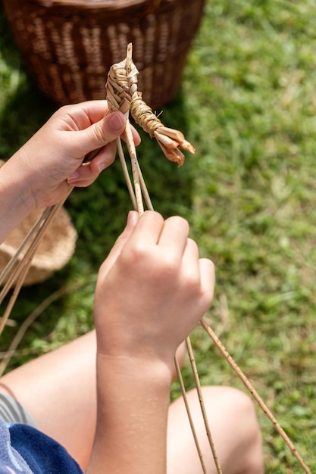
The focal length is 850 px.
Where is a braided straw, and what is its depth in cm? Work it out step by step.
Location: (141, 110)
Edges: (111, 68), (183, 162)
Apparent size = √((183 − 111)² + (162 − 68)²) = 118 px
Real size ≈ 7.0 cm
Depth = focal length × real size / apparent size = 850 × 7.0 / 118 = 50.4 cm
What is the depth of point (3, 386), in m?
0.629
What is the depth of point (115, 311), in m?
0.494
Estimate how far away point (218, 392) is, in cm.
67.0
